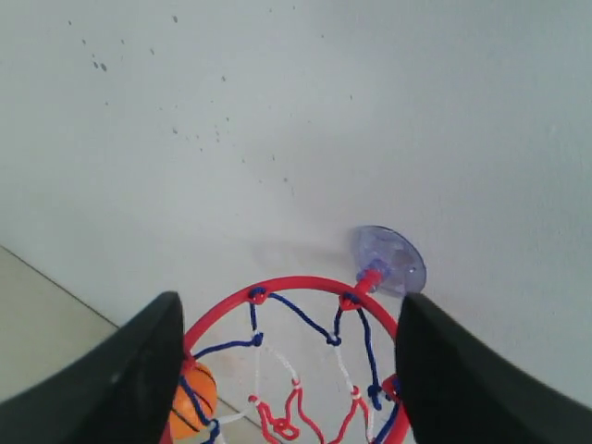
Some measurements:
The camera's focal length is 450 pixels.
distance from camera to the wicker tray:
can't see any wicker tray
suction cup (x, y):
(388, 260)
